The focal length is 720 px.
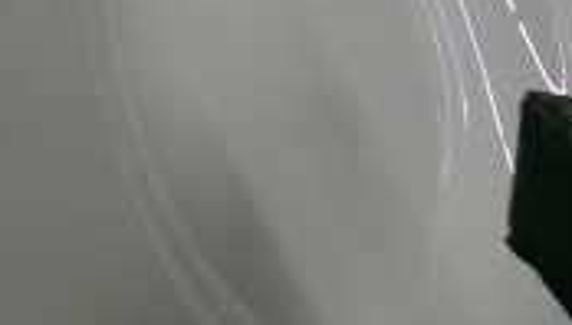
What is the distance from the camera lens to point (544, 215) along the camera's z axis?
0.308 feet

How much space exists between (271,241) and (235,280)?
1.3 centimetres

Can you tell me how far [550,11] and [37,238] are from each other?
157mm

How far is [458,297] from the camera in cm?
16.3

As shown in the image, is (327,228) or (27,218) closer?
(27,218)

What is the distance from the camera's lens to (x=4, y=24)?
0.227 ft

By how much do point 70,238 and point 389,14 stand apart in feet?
0.390

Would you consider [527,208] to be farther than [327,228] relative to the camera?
No

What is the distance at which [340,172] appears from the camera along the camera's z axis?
0.153 meters

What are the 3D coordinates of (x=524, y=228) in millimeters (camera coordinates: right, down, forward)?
(31, 8, 98)

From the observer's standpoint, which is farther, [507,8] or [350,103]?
[507,8]

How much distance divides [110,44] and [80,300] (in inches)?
1.69

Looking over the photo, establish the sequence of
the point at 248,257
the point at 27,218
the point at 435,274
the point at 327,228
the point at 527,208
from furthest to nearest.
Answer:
1. the point at 435,274
2. the point at 327,228
3. the point at 248,257
4. the point at 527,208
5. the point at 27,218

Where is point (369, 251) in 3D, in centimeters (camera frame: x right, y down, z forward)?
(1.7, 1.8, 15.3)

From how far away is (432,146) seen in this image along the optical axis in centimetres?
17.7

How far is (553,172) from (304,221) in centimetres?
5.7

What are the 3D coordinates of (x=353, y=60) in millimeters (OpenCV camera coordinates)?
(15, -23, 163)

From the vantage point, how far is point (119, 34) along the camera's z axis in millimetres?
105

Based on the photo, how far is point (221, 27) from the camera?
140mm

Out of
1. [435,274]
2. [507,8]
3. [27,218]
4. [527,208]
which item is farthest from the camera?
[507,8]

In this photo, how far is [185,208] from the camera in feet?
0.368

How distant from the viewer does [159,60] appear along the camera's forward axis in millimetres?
113
